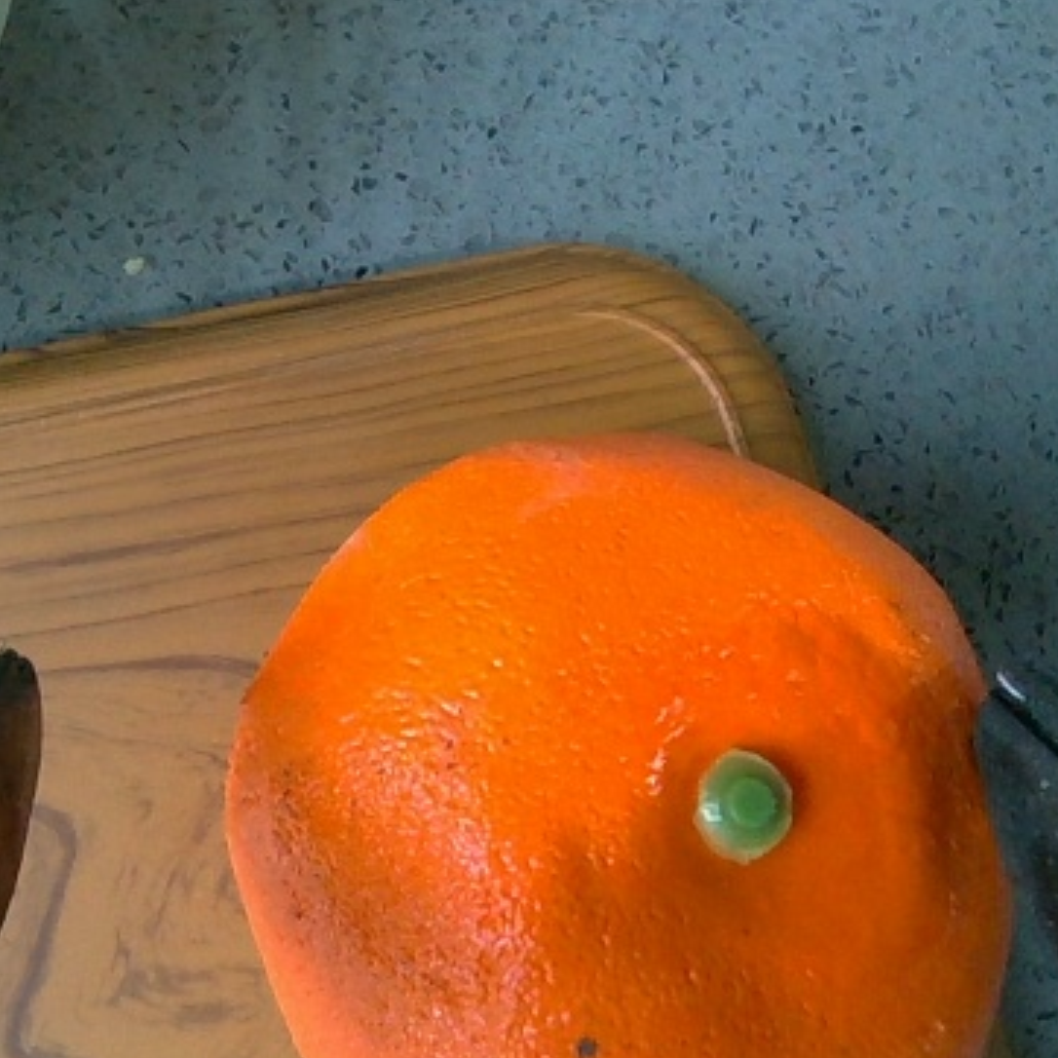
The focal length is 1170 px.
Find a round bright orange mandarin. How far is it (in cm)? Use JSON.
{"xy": [521, 930], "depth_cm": 8.8}
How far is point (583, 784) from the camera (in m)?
0.091
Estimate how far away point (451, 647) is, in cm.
9.7
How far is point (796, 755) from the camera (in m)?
0.093
